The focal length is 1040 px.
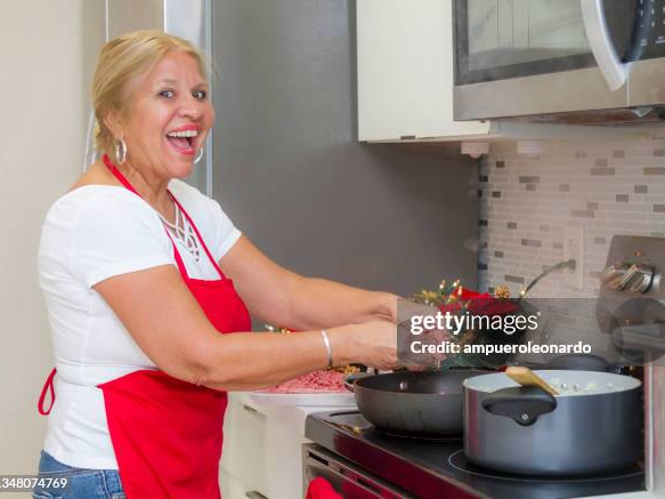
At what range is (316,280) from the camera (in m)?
2.18

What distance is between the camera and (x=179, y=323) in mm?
1654

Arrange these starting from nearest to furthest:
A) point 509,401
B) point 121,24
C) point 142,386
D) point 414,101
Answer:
point 509,401
point 142,386
point 414,101
point 121,24

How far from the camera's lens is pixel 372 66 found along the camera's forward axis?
2545 millimetres

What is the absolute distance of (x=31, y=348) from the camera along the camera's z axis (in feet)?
9.81

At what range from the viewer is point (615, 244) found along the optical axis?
2.16m

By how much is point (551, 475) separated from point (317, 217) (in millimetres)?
1279

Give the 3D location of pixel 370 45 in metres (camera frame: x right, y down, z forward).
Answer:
(0.09, -0.50, 2.55)

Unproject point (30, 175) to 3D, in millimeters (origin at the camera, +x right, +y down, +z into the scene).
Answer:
(-870, -213, 2998)

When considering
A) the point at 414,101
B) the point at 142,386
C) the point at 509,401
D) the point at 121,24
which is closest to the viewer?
the point at 509,401

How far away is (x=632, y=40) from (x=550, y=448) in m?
0.64

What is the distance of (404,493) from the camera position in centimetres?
163

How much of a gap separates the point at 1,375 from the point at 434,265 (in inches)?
50.0

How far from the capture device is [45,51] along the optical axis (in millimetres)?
3001

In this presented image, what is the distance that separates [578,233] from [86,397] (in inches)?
45.3

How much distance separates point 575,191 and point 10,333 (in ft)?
5.35

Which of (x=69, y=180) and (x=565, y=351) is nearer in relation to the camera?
(x=565, y=351)

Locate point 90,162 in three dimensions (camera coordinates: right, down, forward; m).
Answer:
(-0.61, -0.22, 2.61)

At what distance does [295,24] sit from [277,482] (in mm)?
1103

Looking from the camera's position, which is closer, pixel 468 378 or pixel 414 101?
pixel 468 378

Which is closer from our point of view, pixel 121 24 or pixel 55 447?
pixel 55 447

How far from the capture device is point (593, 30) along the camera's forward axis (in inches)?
63.6

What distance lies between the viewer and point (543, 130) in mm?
2152
